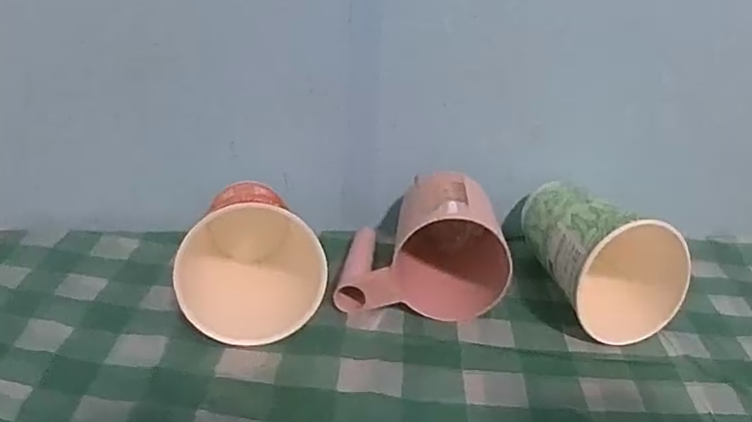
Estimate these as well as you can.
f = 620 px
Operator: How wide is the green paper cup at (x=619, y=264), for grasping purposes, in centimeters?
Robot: 7.5 cm.
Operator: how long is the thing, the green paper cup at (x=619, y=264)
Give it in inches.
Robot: 4.8 in.
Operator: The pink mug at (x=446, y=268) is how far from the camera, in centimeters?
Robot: 41.8 cm.
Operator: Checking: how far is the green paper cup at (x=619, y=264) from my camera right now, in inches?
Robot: 16.8 in.
